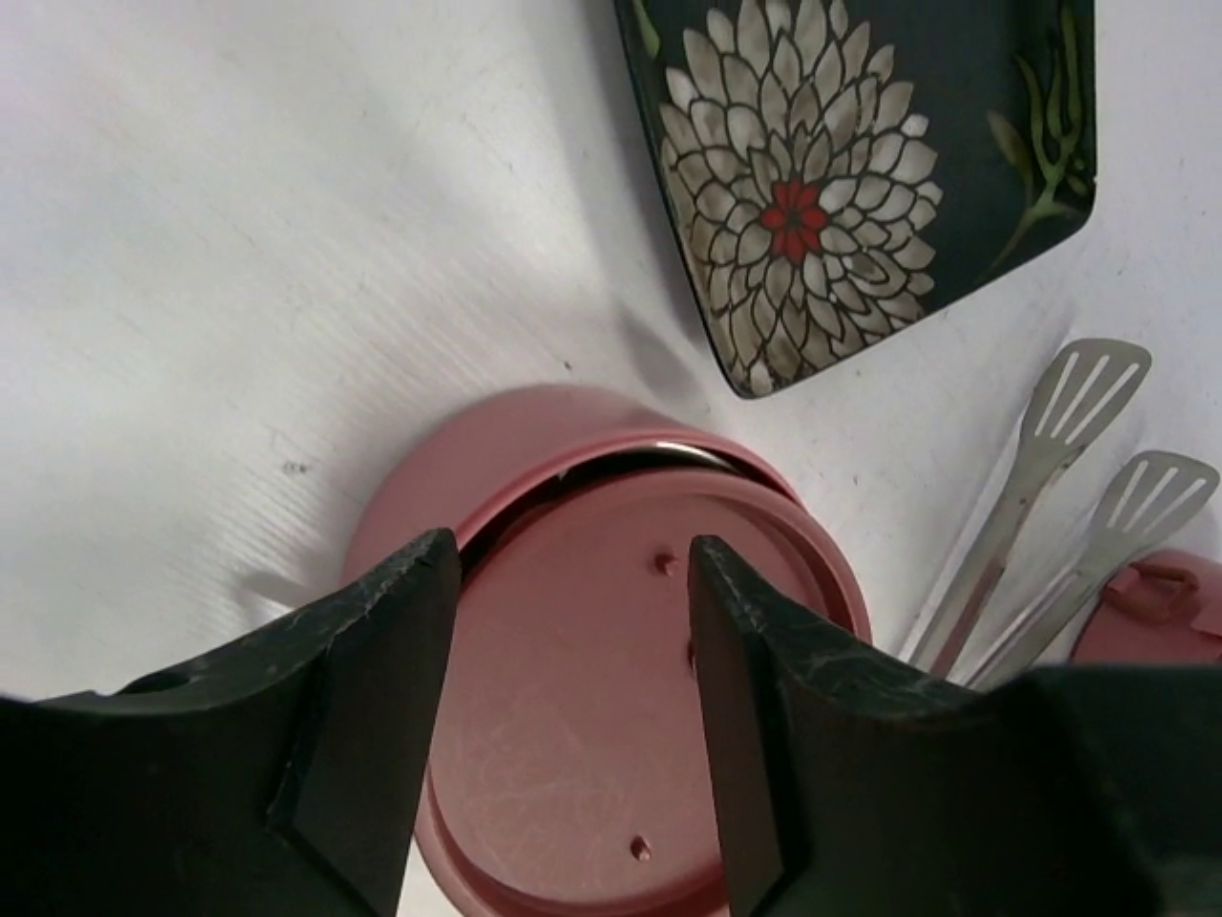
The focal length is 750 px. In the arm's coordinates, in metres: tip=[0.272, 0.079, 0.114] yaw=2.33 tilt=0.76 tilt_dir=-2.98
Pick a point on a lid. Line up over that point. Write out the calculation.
Lid: pixel (566, 791)
Spot straight below the gripper: (496, 492)
Offset right in the picture: about 0.014 m
Offset up in the picture: about -0.088 m
Picture right, in the arm's axes = (cos(yaw), sin(yaw)) = (cos(2.33), sin(2.33)) = (-0.688, 0.725)
Picture up, in the arm's axes = (-sin(yaw), cos(yaw)) = (-0.725, -0.688)
Move = offset right * picture right + offset up * picture up = 0.014 * (-0.688, 0.725) + (-0.088) * (-0.725, -0.688) = (0.054, 0.071) m
Goal = tip + move = (0.272, 0.079) + (0.054, 0.071) = (0.326, 0.150) m
Length of the move = sqrt(0.054^2 + 0.071^2) = 0.089 m
Lined up already (within 0.02 m)? 0.089 >= 0.02, so no
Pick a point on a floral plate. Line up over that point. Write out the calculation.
Floral plate: pixel (867, 157)
Spot straight below the gripper: (496, 492)
Offset right in the picture: about 0.162 m
Offset up in the picture: about 0.090 m
Picture right, in the arm's axes = (cos(yaw), sin(yaw)) = (cos(2.33), sin(2.33)) = (-0.688, 0.725)
Picture up, in the arm's axes = (-sin(yaw), cos(yaw)) = (-0.725, -0.688)
Move = offset right * picture right + offset up * picture up = 0.162 * (-0.688, 0.725) + 0.090 * (-0.725, -0.688) = (-0.177, 0.056) m
Goal = tip + move = (0.272, 0.079) + (-0.177, 0.056) = (0.095, 0.135) m
Length of the move = sqrt((-0.177)^2 + 0.056^2) = 0.186 m
Lined up already (within 0.02 m)? 0.186 >= 0.02, so no
